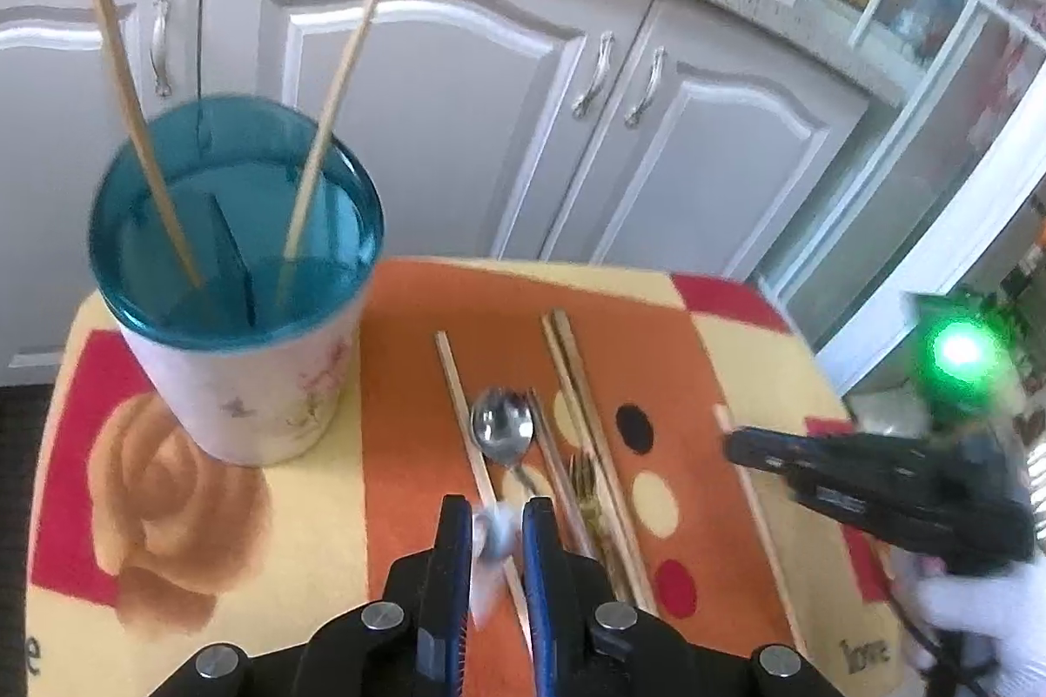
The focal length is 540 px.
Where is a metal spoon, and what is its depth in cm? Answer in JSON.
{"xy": [501, 420], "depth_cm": 28.7}
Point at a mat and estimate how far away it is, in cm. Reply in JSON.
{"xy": [170, 507], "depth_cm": 22.6}
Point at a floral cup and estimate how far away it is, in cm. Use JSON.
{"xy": [240, 307], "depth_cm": 20.2}
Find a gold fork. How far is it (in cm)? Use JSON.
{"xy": [586, 485], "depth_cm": 29.7}
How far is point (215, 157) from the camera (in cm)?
20.7
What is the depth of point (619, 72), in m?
0.513
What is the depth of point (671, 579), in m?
0.278
